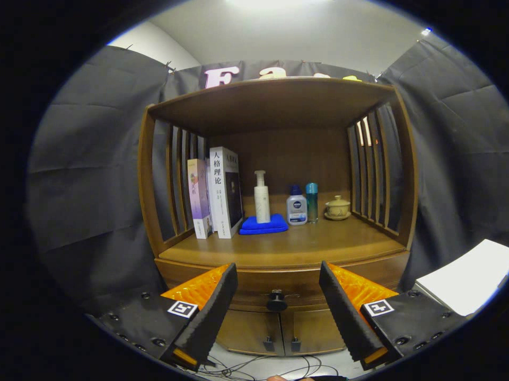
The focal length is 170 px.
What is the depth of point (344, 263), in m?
0.275
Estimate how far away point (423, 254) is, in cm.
73.2
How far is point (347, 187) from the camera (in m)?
0.601
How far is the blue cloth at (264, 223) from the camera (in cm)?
47.1
